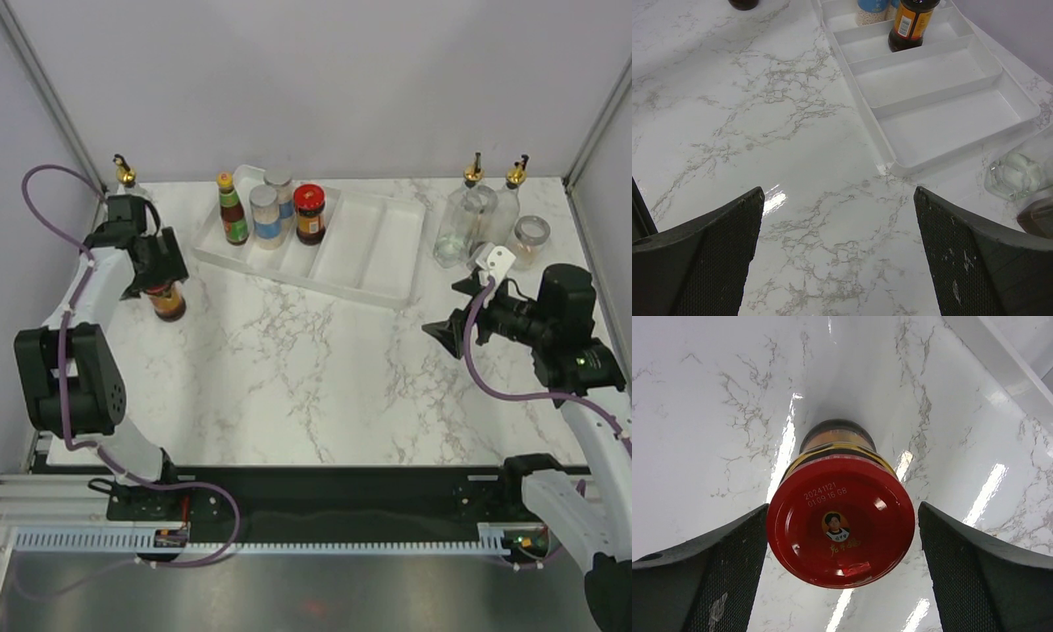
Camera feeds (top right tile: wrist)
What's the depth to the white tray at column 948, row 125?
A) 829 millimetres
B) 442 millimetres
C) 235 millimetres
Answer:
B
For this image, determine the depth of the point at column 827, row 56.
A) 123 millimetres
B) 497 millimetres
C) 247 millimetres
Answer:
B
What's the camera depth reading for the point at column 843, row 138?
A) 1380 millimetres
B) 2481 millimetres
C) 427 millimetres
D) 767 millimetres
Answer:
C
